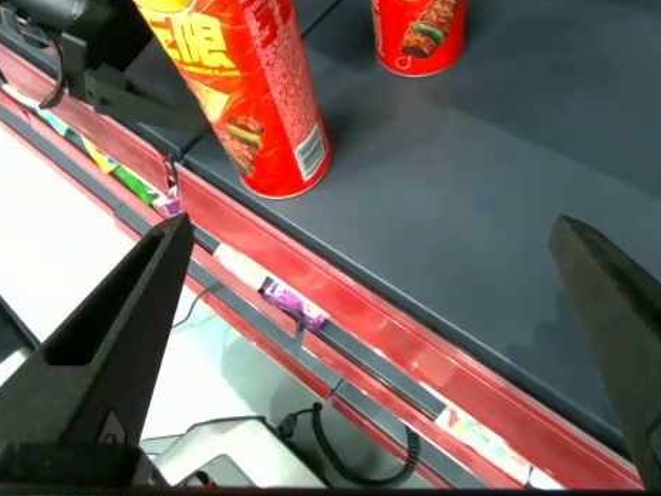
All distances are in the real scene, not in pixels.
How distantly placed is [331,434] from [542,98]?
3.181 feet

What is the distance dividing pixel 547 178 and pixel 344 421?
3.086ft

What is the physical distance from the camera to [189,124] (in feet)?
1.005

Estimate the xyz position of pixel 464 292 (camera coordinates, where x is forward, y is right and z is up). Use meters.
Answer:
(0.266, 0.076, -0.025)

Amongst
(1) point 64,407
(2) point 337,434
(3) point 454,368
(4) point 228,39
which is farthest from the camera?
(2) point 337,434

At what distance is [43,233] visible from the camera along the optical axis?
1489 mm

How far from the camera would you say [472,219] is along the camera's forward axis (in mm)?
287

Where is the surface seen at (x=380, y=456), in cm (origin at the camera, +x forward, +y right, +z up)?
(107.0, 11.5, -48.0)

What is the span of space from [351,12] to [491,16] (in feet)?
0.382

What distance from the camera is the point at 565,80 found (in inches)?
12.85

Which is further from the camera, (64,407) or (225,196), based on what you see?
(225,196)

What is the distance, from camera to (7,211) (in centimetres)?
155.2

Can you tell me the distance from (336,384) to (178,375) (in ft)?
1.532

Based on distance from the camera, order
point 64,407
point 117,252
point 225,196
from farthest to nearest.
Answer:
point 117,252 > point 225,196 > point 64,407

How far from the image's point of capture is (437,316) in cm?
26.2

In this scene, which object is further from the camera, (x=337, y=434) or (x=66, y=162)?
(x=66, y=162)

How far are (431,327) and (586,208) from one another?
0.119 metres

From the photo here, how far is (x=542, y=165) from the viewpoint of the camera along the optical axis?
297mm

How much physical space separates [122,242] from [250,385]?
1.967ft

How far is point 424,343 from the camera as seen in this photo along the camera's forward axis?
0.267m

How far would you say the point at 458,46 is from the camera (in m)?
0.340

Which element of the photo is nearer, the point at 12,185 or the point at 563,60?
the point at 563,60

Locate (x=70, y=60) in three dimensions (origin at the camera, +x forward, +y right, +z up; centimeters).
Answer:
(28.6, -15.9, 11.5)
